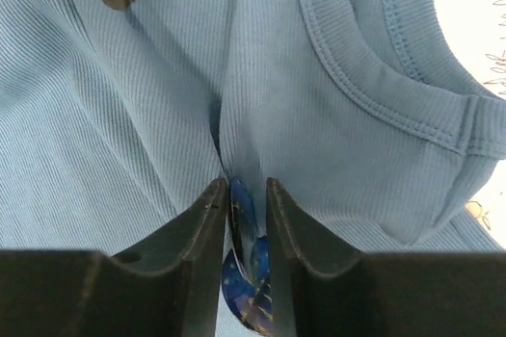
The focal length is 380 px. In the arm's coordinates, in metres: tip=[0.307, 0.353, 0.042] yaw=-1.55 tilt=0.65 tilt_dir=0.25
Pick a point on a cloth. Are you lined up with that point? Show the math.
Cloth: at (279, 51)
Spot straight below the gripper: (247, 183)
Error right in the image ≈ 0.011 m
Error up in the image ≈ 0.052 m
Image right, in the arm's axes = (cos(yaw), sin(yaw)) = (cos(-1.55), sin(-1.55)) = (0.021, -1.000)
Image up, in the arm's axes = (-sin(yaw), cos(yaw)) = (1.000, 0.021)
Move = error right × image right + error up × image up = 0.011 × (0.021, -1.000) + 0.052 × (1.000, 0.021) = (0.052, -0.010) m
Target = tip + move = (0.307, 0.353) + (0.052, -0.010) = (0.359, 0.343) m
Distance to move = √(0.052² + (-0.010)²) = 0.053 m
Lined up (within 0.02 m)? 0.053 ≥ 0.02, so no
